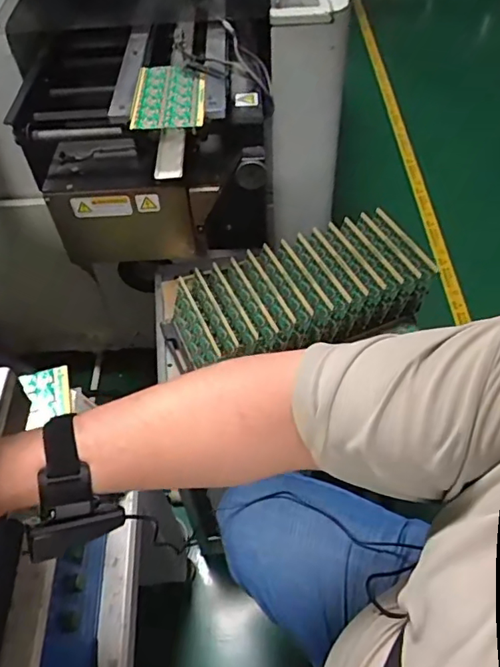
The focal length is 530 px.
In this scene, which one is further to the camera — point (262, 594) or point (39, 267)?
point (39, 267)

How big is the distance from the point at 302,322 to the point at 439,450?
50.5cm

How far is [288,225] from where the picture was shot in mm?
1334

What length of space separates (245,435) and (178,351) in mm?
519

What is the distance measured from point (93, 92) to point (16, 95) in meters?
0.137

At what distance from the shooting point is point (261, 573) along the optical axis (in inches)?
27.60

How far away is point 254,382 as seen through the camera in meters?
0.402

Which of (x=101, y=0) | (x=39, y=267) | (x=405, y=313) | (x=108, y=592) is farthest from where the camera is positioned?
(x=39, y=267)

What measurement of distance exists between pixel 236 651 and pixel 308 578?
2.140 ft

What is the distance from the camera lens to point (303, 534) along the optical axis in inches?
26.57

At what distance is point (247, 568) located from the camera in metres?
0.715

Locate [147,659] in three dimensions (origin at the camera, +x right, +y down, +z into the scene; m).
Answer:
(-0.222, 0.703, 1.136)

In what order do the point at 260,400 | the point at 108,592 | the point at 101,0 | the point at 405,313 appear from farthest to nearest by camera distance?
the point at 101,0
the point at 405,313
the point at 108,592
the point at 260,400

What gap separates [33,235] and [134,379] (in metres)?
0.586

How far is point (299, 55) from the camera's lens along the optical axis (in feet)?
2.859

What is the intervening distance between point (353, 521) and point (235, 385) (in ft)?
1.237

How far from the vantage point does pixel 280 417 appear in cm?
40.5

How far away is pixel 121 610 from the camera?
0.651 m

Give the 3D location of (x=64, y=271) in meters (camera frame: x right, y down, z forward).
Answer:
(-0.442, -0.149, 1.256)

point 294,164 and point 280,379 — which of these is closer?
point 280,379

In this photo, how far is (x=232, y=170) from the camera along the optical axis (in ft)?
2.897

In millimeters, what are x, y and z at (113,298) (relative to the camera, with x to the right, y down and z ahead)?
(-351, -90, 1351)

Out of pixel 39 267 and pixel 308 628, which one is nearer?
pixel 308 628
